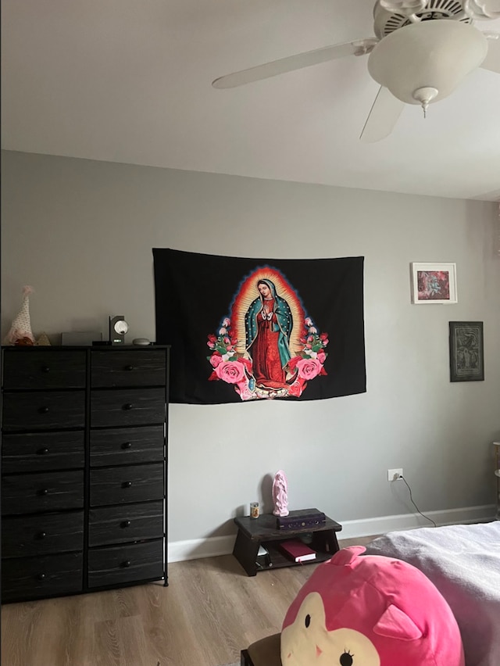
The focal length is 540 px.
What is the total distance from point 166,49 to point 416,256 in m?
2.52

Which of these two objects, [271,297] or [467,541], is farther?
[271,297]

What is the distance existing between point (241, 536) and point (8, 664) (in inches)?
57.3

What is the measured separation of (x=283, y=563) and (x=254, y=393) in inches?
41.3

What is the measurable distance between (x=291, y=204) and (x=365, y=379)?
4.36ft

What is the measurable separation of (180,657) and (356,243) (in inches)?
108

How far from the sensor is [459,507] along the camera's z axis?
4.07 m

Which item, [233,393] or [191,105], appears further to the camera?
[233,393]

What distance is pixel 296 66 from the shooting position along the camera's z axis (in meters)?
1.70

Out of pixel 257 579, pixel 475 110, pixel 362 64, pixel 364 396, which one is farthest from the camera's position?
pixel 364 396

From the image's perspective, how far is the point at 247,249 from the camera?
11.8 ft

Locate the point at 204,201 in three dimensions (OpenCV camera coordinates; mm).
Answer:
(-295, -851, 3506)

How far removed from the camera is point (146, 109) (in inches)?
102

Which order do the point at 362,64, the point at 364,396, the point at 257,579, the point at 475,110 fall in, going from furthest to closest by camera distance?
the point at 364,396
the point at 257,579
the point at 475,110
the point at 362,64

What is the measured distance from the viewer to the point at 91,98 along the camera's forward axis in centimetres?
246

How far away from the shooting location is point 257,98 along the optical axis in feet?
8.13

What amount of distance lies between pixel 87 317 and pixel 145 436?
2.66 feet

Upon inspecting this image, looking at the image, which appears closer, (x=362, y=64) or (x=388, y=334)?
(x=362, y=64)

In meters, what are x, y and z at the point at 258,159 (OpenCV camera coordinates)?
(0.05, -1.05, 3.27)

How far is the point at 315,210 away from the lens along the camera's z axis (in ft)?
12.4

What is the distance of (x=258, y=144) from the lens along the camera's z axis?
9.97ft

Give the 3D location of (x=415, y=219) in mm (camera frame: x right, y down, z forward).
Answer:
(1222, -841, 4012)

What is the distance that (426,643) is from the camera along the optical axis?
4.66 feet
